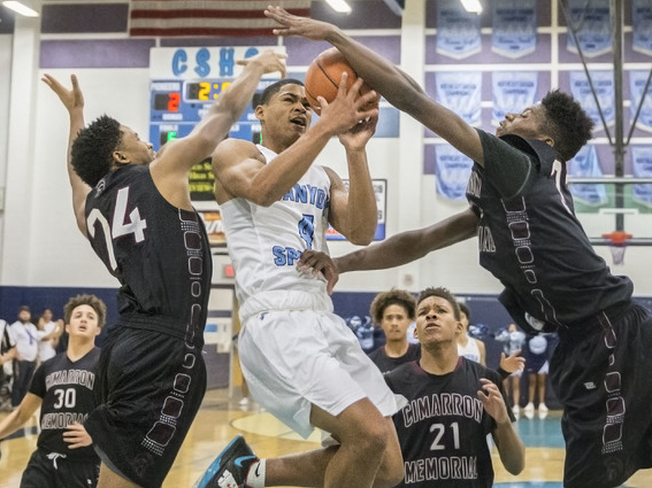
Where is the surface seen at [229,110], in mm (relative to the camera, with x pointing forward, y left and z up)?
(4440, 463, 640)

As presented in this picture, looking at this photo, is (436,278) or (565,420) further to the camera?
(436,278)

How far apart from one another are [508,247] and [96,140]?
2.04 metres

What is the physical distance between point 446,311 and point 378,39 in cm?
1339

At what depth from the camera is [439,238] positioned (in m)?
4.72

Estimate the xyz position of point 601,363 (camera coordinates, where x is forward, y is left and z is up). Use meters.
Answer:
(4.08, -1.22, -0.53)

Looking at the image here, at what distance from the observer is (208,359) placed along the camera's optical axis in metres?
18.6

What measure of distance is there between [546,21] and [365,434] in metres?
15.1

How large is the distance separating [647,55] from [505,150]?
569 inches

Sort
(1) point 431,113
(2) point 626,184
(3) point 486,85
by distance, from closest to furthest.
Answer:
(1) point 431,113
(2) point 626,184
(3) point 486,85

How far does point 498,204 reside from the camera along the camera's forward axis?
4102 millimetres

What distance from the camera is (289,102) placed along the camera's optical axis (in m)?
4.62

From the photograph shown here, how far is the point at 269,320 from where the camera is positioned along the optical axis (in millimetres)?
4138

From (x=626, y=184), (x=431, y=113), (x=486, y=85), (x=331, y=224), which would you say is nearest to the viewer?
(x=431, y=113)

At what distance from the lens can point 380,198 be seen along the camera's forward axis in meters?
17.7

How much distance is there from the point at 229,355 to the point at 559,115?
14.9m

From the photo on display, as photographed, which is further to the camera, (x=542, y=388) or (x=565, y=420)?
(x=542, y=388)

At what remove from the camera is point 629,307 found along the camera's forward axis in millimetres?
4162

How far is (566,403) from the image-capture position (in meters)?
4.21

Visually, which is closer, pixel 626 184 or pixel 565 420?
pixel 565 420

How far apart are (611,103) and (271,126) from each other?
44.7ft

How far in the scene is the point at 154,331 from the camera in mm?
4195

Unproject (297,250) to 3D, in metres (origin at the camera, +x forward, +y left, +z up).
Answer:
(4.30, 0.13, -0.03)
